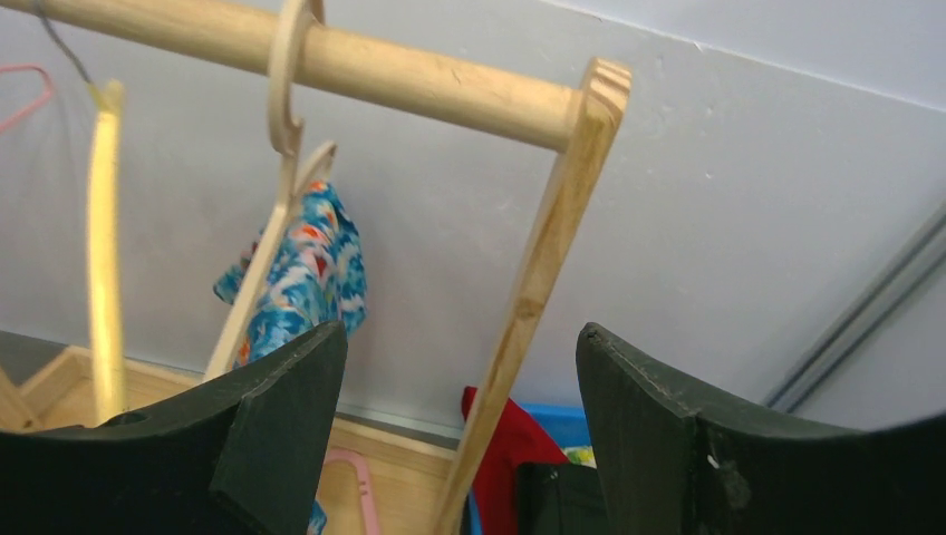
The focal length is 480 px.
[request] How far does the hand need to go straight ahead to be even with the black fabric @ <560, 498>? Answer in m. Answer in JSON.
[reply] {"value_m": 0.036}
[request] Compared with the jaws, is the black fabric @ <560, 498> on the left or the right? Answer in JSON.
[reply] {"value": "right"}
